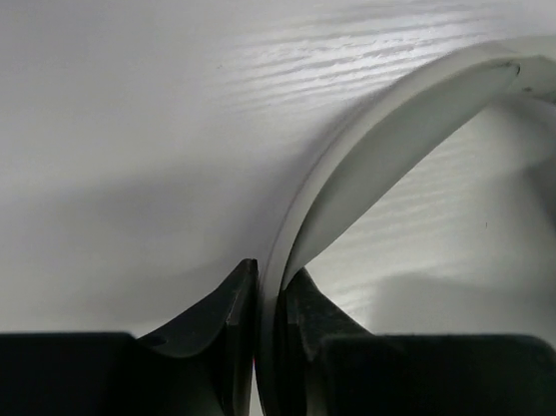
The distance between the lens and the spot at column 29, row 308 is fifteen centimetres.
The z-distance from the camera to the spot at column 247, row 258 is sixteen centimetres.
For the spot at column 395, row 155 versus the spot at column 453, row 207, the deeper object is the spot at column 453, row 207.
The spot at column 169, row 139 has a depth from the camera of fifteen centimetres.
